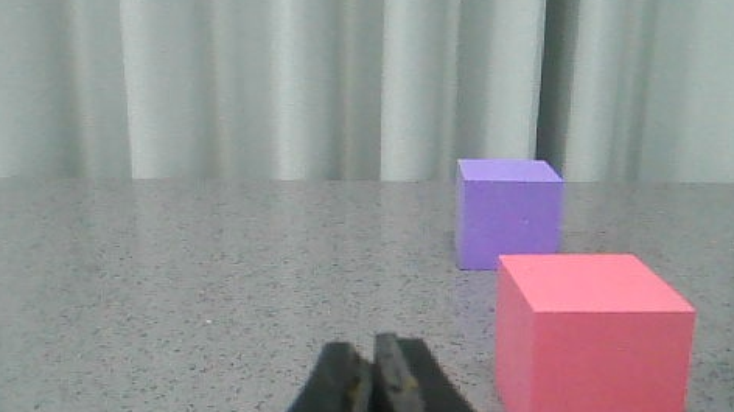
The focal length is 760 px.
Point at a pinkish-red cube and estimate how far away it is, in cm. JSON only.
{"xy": [594, 333], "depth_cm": 28.1}
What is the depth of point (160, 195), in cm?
65.7
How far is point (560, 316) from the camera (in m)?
0.279
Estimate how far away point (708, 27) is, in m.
0.693
